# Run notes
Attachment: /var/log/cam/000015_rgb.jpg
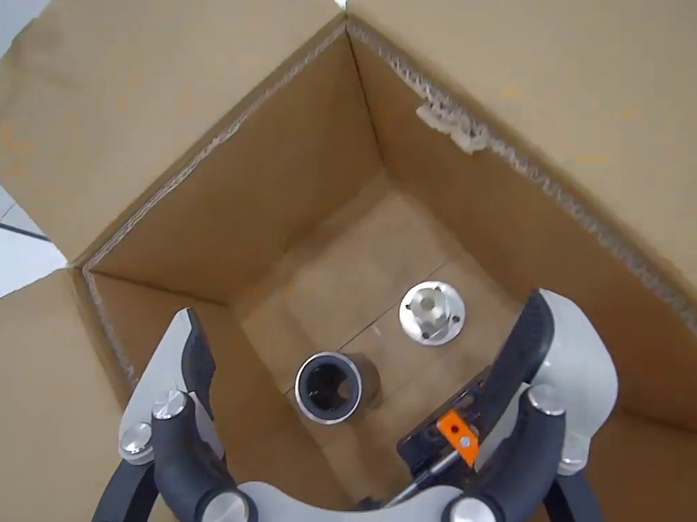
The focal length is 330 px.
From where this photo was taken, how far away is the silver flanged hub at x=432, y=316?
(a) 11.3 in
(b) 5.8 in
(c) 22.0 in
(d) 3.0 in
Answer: (a)
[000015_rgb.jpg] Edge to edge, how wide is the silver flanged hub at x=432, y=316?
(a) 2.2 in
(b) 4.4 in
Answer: (a)
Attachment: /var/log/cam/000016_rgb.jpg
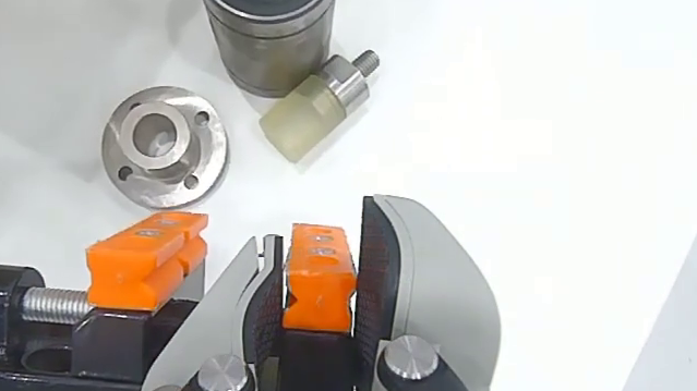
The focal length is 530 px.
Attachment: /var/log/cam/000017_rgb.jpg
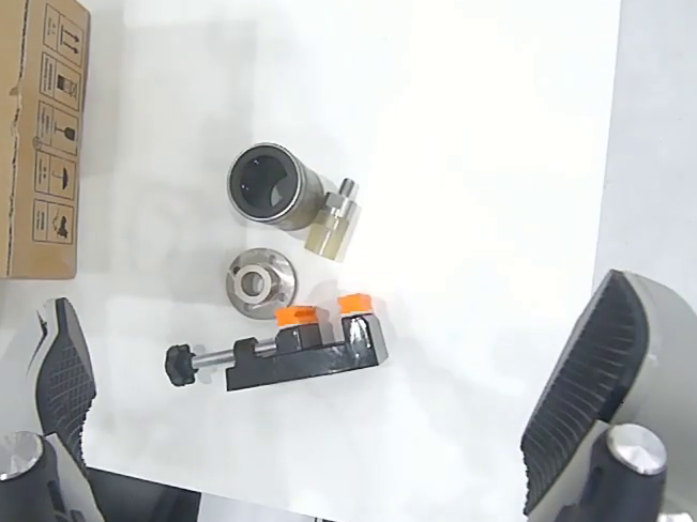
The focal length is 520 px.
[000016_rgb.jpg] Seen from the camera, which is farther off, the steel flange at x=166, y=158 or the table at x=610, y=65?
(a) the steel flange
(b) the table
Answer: (b)
